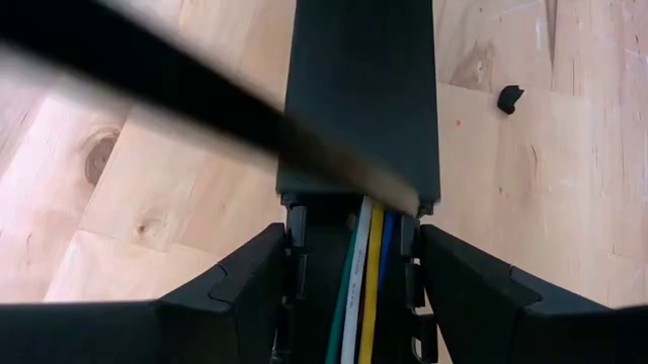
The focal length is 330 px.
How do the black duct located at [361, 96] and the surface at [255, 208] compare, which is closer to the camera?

The black duct located at [361, 96].

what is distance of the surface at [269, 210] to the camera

0.146 meters.

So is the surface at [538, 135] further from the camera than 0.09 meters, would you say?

Yes.

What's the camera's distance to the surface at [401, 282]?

0.098 meters.

